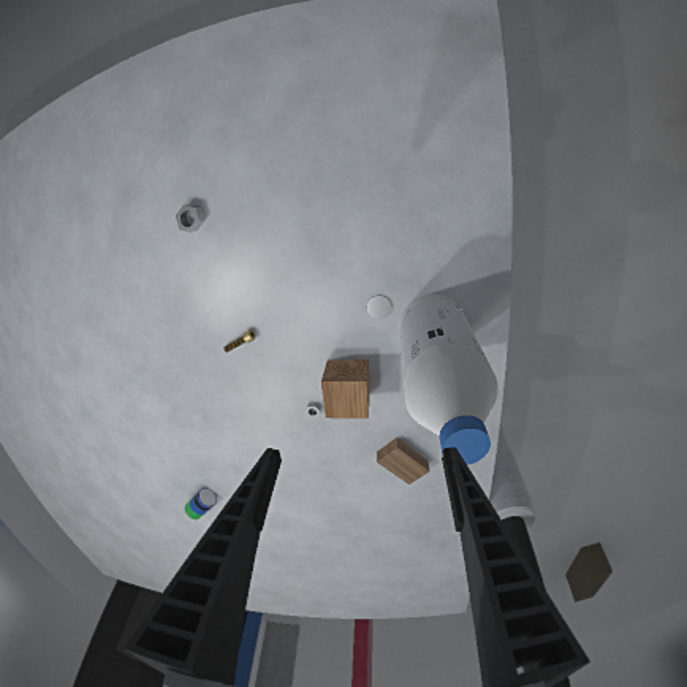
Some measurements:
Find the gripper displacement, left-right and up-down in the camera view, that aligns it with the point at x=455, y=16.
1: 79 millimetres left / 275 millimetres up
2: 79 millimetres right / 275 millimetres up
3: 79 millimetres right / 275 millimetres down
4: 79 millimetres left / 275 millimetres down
2
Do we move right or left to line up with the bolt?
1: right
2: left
2
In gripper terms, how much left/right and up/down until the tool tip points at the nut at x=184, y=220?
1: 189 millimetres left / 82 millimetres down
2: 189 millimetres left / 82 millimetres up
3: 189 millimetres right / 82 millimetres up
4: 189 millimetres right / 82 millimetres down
2
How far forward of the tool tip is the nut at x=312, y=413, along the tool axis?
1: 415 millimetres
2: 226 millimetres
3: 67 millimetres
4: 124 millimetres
2
